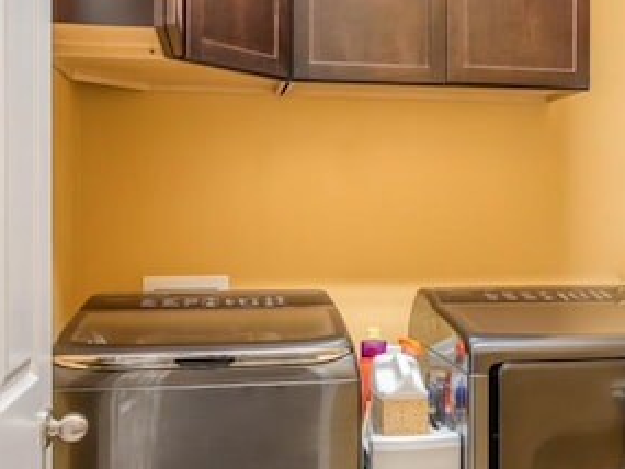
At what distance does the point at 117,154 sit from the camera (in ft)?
7.01

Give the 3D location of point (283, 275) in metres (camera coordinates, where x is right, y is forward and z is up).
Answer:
(-0.09, 2.21, -0.13)

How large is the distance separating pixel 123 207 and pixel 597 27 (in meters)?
1.66

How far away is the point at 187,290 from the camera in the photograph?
84.3 inches

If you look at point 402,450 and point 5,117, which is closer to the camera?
point 5,117

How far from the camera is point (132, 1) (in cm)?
154

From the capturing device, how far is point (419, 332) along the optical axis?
2.06 metres

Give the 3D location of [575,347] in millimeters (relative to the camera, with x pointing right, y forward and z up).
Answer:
(595, 1545, -254)

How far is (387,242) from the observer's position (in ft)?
7.36

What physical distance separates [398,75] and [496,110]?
0.52 m

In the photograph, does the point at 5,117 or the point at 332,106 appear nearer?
the point at 5,117

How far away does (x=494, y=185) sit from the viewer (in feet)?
7.47

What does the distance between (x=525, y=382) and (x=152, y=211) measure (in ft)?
3.98

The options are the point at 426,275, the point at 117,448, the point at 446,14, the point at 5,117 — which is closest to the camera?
the point at 5,117

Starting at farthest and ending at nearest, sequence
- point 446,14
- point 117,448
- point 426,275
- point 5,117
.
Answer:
point 426,275 > point 446,14 > point 117,448 > point 5,117

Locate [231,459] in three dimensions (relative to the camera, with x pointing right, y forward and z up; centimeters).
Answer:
(-17, 147, -47)

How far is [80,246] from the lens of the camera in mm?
2125

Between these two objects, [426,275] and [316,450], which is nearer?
[316,450]

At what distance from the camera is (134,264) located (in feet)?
7.05

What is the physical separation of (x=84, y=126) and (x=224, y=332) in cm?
90

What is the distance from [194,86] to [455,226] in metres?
0.94

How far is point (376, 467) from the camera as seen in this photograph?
5.17ft

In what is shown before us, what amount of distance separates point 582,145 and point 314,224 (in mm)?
945
